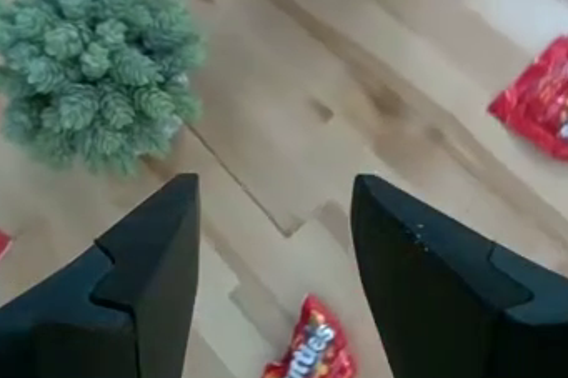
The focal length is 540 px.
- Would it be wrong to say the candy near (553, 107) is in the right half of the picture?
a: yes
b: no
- b
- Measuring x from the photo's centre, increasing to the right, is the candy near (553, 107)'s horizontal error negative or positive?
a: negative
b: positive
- b
